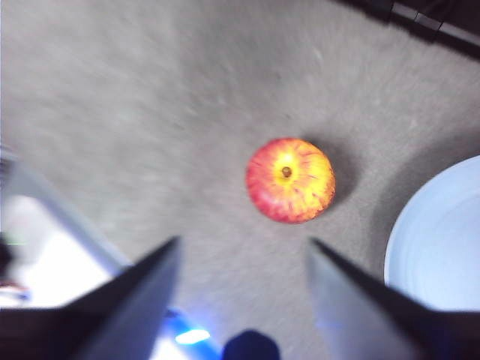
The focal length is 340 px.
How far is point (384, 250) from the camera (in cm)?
29.0
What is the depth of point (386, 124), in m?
0.31
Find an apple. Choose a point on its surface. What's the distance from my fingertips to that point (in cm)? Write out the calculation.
Where the fingertips would meet: pixel (245, 244), depth ≈ 13.4 cm
Apple: pixel (289, 181), depth ≈ 26.2 cm
Ahead = object depth - fingertip depth = 26.2 - 13.4 = 12.8 cm
Right of the fingertips ≈ 3.4 cm
Down from the fingertips ≈ -2.4 cm
Distance = sqrt(ahead^2 + right^2 + down^2) = sqrt(12.8^2 + 3.4^2 + (-2.4)^2) = 13.5 cm
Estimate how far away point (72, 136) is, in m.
0.42
